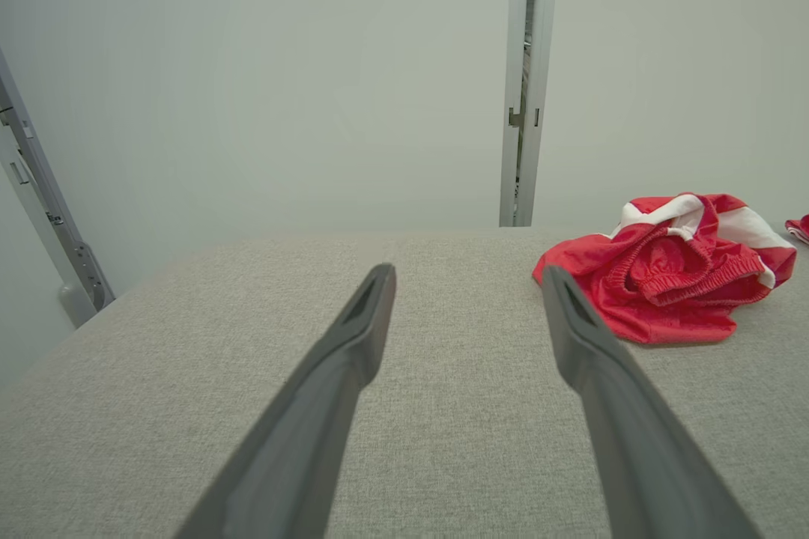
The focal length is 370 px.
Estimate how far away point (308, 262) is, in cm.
43.3
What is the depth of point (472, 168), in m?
0.79
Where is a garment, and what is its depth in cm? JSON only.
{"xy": [691, 259], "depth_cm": 30.1}
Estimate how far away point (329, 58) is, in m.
0.68
